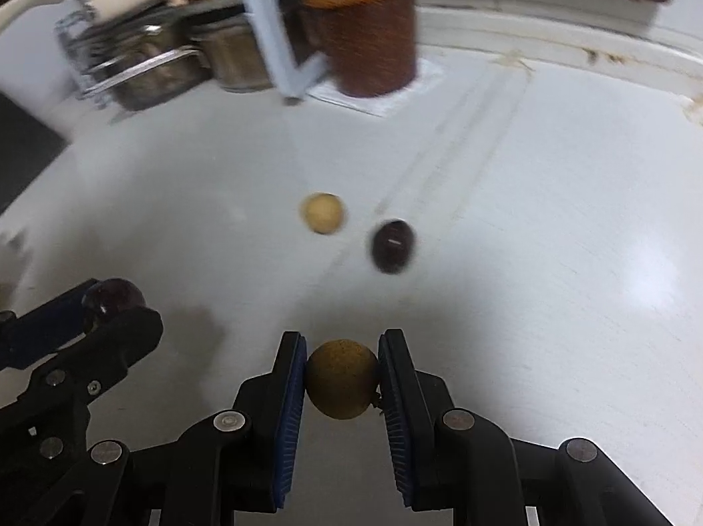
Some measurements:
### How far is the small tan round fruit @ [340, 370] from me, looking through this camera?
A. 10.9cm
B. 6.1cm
A

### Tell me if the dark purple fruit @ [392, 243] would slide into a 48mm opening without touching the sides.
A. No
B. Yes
B

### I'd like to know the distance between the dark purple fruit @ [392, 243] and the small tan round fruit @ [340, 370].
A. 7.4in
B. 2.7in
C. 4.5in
C

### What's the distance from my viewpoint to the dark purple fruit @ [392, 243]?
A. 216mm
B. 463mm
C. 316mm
A

